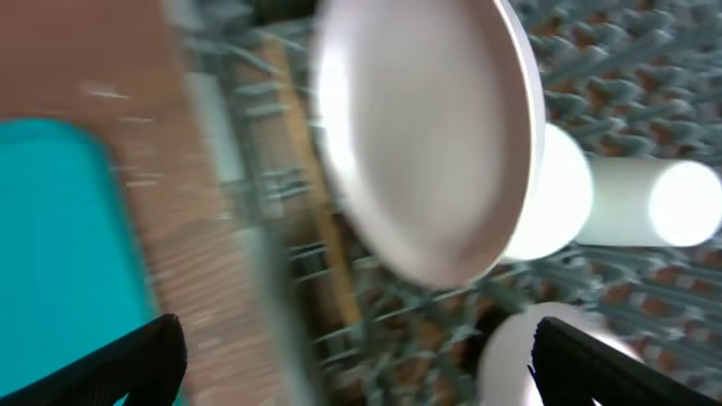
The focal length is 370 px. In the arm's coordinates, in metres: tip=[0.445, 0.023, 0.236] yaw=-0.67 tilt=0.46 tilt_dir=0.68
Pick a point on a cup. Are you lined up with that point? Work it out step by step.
Cup: pixel (658, 195)
Spot straight below the gripper: (331, 247)
Offset right in the picture ≈ 0.211 m
Offset up in the picture ≈ 0.042 m
Picture right, in the arm's axes = (cos(yaw), sin(yaw)) = (cos(-0.67), sin(-0.67)) = (0.784, -0.621)
Picture up, in the arm's axes = (-sin(yaw), cos(yaw)) = (0.621, 0.784)
Move = offset right * picture right + offset up * picture up = 0.211 * (0.784, -0.621) + 0.042 * (0.621, 0.784) = (0.192, -0.098) m
Target = tip + move = (0.445, 0.023) + (0.192, -0.098) = (0.637, -0.075) m
Distance to move = sqrt(0.192^2 + (-0.098)^2) = 0.216 m
Lined up (within 0.02 m)? 0.216 >= 0.02, so no
